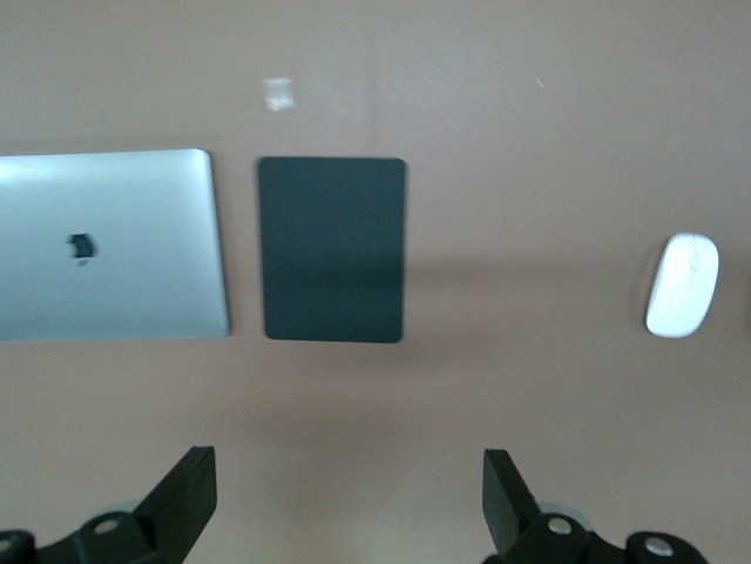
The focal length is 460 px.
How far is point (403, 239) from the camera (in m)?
0.500
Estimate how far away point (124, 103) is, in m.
0.477
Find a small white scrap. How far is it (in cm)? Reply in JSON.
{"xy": [277, 88], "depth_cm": 46.7}
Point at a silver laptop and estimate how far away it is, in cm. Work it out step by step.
Location: (110, 255)
Edge pixels: (110, 153), (114, 338)
Span in the image = sqrt((114 - 110)^2 + (338 - 153)^2) = 185 px
Actual span ≈ 21.0 cm
Distance = focal length * actual span / span in the image = 460 * 21.0 / 185 = 52.2 cm
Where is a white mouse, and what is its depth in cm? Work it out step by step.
Location: (689, 264)
Edge pixels: (671, 337), (697, 234)
Span in the image = sqrt((697 - 671)^2 + (337 - 234)^2) = 106 px
Actual span ≈ 11.5 cm
Distance = focal length * actual span / span in the image = 460 * 11.5 / 106 = 49.9 cm
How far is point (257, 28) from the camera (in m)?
0.454
